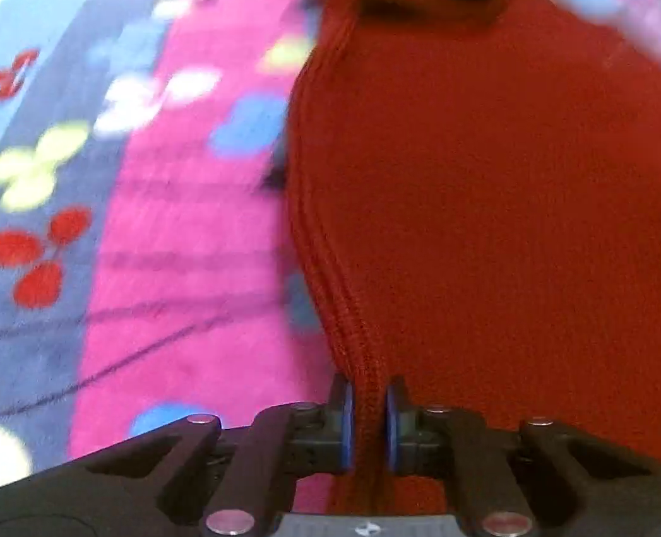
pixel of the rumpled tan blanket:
no rumpled tan blanket visible
depth at the red knitted sweater at pixel x=511, y=204:
237 mm
the fleece blanket at pixel x=38, y=177 distance from viewpoint:
232 mm
